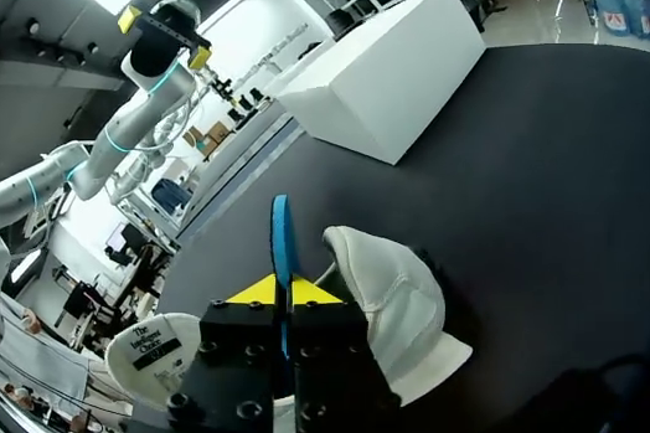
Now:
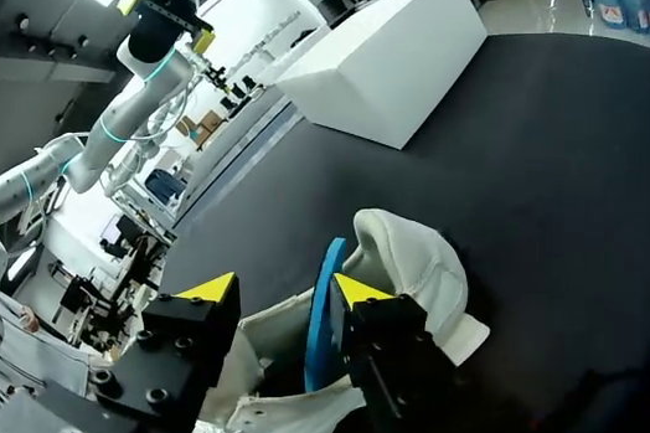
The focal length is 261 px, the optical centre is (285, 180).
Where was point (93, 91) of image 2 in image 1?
[102, 98]
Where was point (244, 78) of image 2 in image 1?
[252, 90]
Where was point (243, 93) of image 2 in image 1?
[250, 105]
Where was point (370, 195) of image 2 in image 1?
[364, 210]
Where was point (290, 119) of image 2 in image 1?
[292, 133]
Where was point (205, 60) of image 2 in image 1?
[211, 72]
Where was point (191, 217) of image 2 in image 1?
[195, 228]
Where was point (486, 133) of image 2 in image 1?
[479, 148]
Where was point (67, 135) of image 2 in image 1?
[73, 143]
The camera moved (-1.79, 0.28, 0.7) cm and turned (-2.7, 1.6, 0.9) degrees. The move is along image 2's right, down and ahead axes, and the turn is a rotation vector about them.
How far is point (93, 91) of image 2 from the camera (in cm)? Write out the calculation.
Match in image 1: (102, 98)
Lens distortion: too large to triangulate
Depth by eye ≈ 377.1 cm
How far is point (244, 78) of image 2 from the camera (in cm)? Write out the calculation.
Match in image 1: (252, 90)
Lens distortion: small
With the camera's turn undone = (252, 90) rotated by (2.7, -1.6, -0.9) degrees = (242, 76)
Parallax in x = 242 − 244 = -2 px, too small to triangulate
Depth by eye ≈ 363.0 cm
